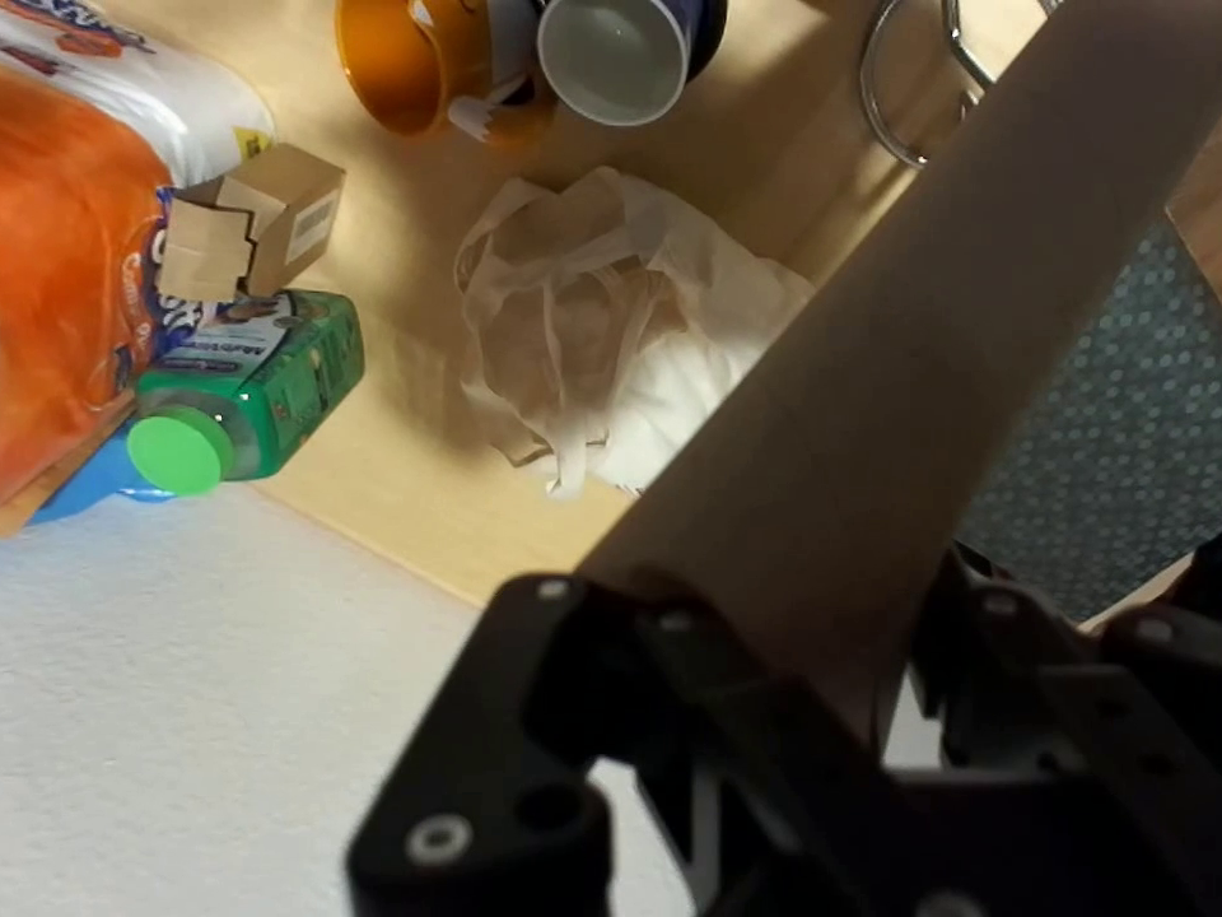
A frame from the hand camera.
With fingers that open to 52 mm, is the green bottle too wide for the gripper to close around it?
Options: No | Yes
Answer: Yes
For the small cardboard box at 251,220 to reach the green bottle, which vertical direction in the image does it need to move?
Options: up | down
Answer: down
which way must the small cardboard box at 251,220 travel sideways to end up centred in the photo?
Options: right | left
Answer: right
